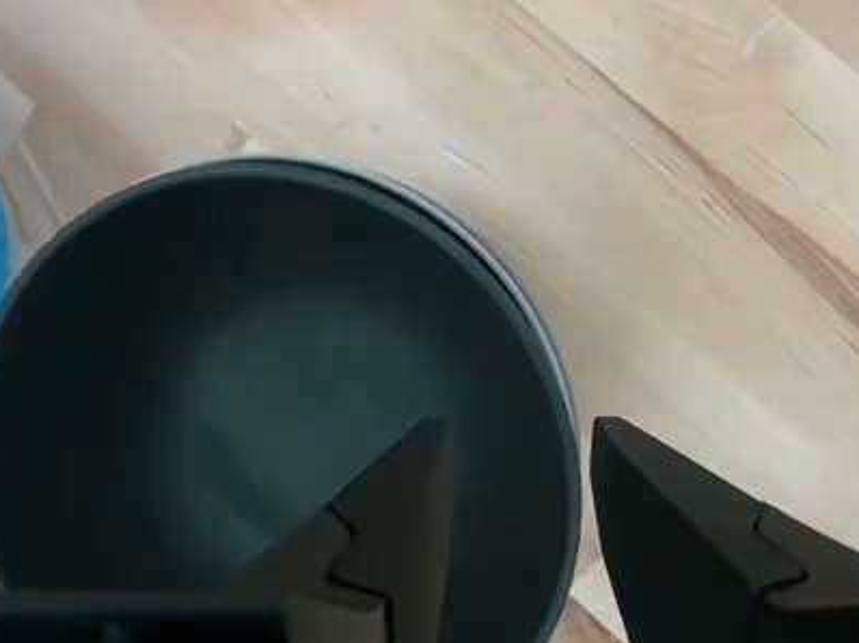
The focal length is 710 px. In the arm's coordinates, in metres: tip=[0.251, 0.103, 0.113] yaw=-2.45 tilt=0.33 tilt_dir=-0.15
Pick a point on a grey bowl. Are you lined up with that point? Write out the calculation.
Grey bowl: at (212, 404)
Spot straight below the gripper: (560, 386)
Offset right in the image ≈ -0.106 m
Offset up in the image ≈ -0.017 m
Image right, in the arm's axes = (cos(yaw), sin(yaw)) = (cos(-2.45), sin(-2.45)) = (-0.770, -0.638)
Image up, in the arm's axes = (-sin(yaw), cos(yaw)) = (0.638, -0.770)
Move = offset right * image right + offset up * image up = -0.106 * (-0.770, -0.638) + (-0.017) * (0.638, -0.770) = (0.071, 0.081) m
New position = tip + move = (0.251, 0.103) + (0.071, 0.081) = (0.322, 0.184) m
Distance to move = sqrt(0.071^2 + 0.081^2) = 0.108 m
Lined up (within 0.02 m)? 0.108 >= 0.02, so no
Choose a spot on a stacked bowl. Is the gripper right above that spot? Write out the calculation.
Stacked bowl: at (266, 447)
Spot straight below the gripper: (560, 386)
Offset right in the image ≈ -0.092 m
Offset up in the image ≈ -0.031 m
Image right, in the arm's axes = (cos(yaw), sin(yaw)) = (cos(-2.45), sin(-2.45)) = (-0.770, -0.638)
Image up, in the arm's axes = (-sin(yaw), cos(yaw)) = (0.638, -0.770)
Move = offset right * image right + offset up * image up = -0.092 * (-0.770, -0.638) + (-0.031) * (0.638, -0.770) = (0.051, 0.083) m
New position = tip + move = (0.251, 0.103) + (0.051, 0.083) = (0.302, 0.186) m
Distance to move = sqrt(0.051^2 + 0.083^2) = 0.097 m
Lined up (within 0.02 m)? 0.097 >= 0.02, so no
